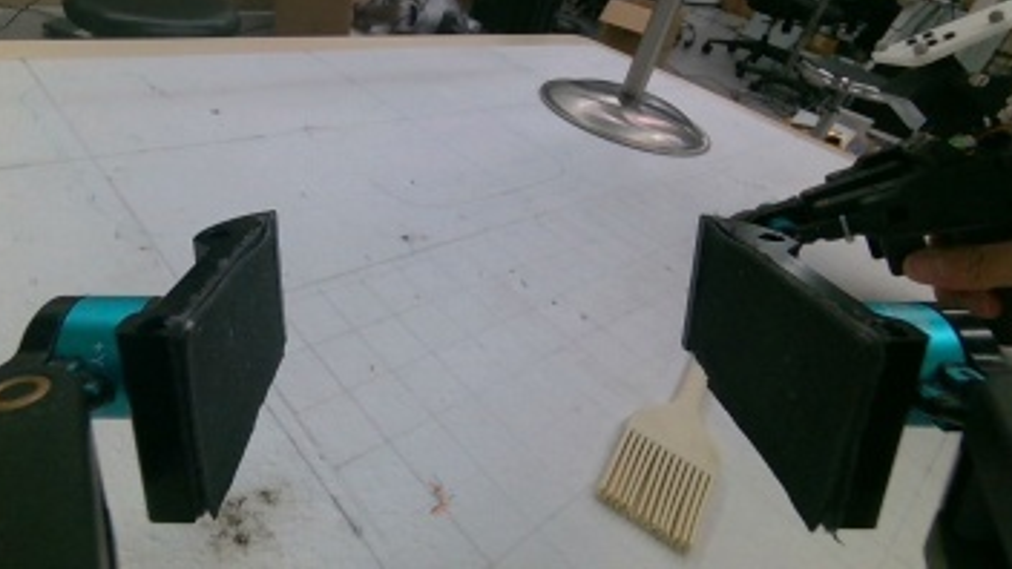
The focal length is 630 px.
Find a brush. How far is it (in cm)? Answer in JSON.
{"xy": [659, 475], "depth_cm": 20.9}
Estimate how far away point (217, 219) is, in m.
0.280
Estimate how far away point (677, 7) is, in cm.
48.6
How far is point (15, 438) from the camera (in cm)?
5.6
